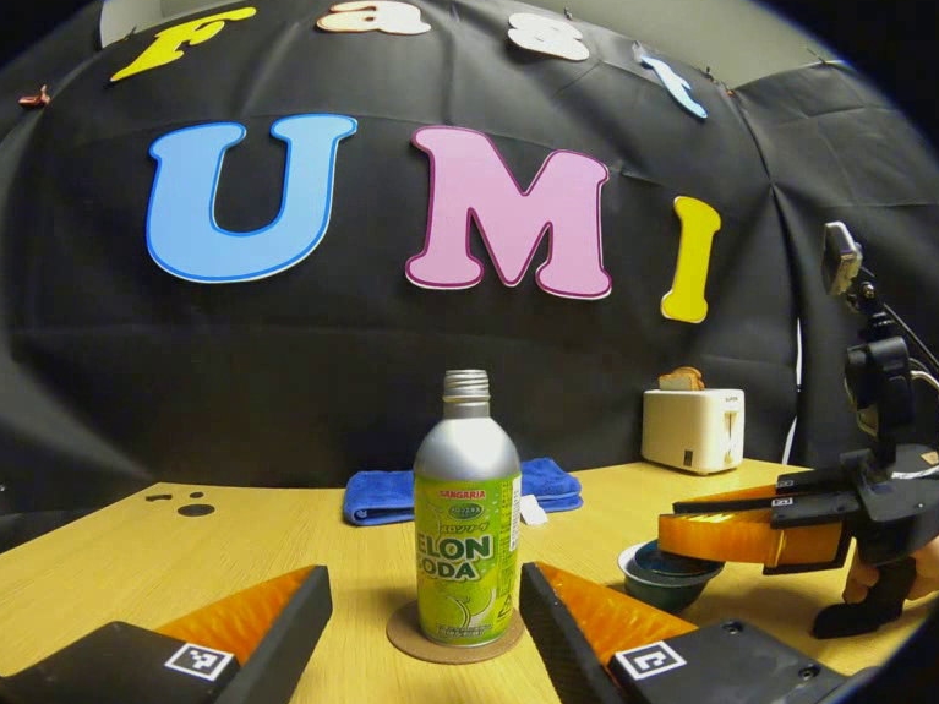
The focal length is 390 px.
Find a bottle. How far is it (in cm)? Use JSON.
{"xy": [467, 458], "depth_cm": 20.3}
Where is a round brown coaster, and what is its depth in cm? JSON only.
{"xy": [407, 636], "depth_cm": 21.7}
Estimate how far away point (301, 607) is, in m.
0.103
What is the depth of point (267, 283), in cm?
52.0
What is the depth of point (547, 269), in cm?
60.0
